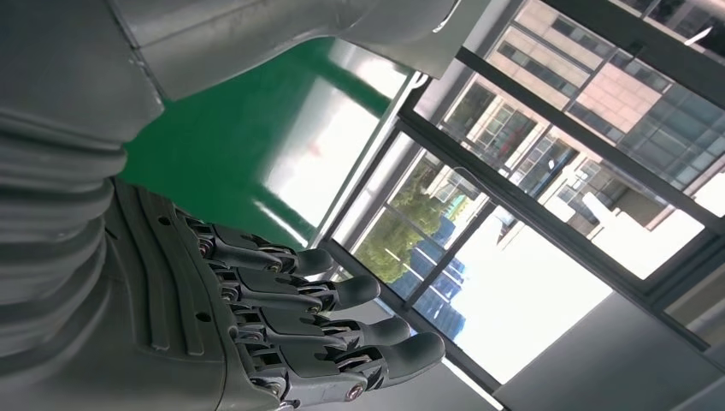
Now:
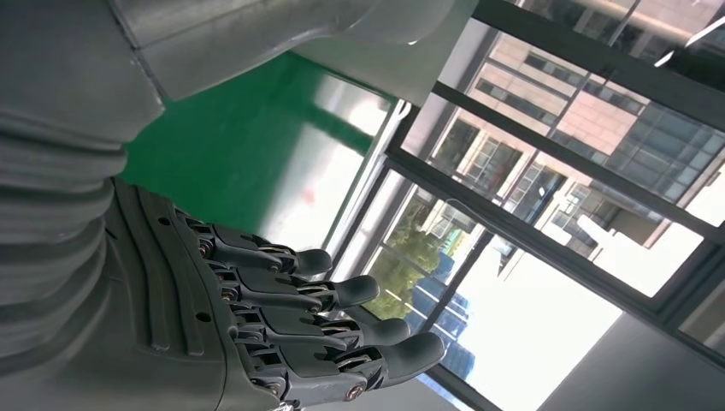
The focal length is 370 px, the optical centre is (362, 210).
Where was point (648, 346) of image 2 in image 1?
[632, 325]
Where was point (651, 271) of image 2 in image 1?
[649, 252]
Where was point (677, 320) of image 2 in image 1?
[664, 303]
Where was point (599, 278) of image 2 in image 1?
[595, 257]
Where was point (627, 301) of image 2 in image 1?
[618, 281]
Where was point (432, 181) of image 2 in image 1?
[441, 146]
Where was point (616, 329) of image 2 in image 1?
[604, 306]
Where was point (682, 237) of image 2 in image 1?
[684, 224]
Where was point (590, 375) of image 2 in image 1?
[573, 345]
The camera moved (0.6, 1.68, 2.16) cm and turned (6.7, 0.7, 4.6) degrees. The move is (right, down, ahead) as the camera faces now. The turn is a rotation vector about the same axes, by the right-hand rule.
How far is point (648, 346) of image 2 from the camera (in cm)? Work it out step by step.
In image 1: (632, 325)
Lens distortion: small
With the camera's turn undone = (632, 325) rotated by (-6.7, -0.7, -4.6) degrees = (646, 350)
Parallax in y = 350 − 346 = 4 px, too small to triangulate
Estimated depth ≈ 229.0 cm
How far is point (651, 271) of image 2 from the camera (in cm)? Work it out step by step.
In image 1: (649, 252)
Lens distortion: small
With the camera's turn undone = (649, 252) rotated by (-6.7, -0.7, -4.6) degrees = (651, 273)
Parallax in y = 273 − 271 = 2 px, too small to triangulate
Estimated depth ≈ 234.2 cm
